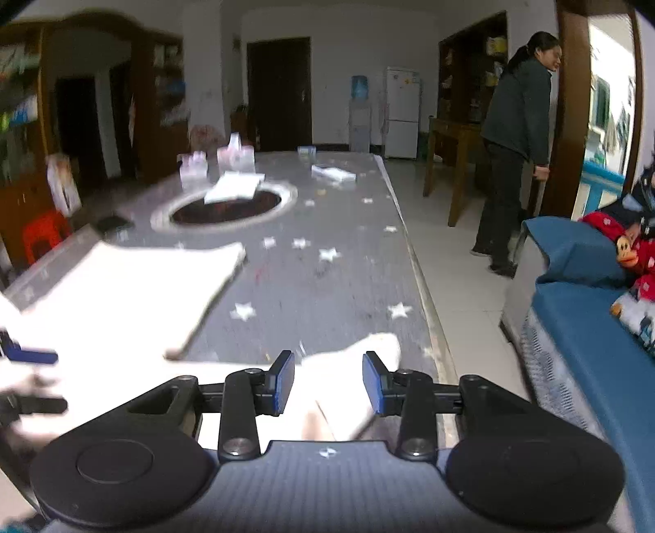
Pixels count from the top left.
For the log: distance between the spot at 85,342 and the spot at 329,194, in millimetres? 509 millimetres
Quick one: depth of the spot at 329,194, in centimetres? 60.6 centimetres
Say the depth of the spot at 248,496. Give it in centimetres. 4.2 centimetres
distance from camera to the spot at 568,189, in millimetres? 1687 millimetres
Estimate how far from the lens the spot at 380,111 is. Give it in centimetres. 408.1 centimetres
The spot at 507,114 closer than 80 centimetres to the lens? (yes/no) No
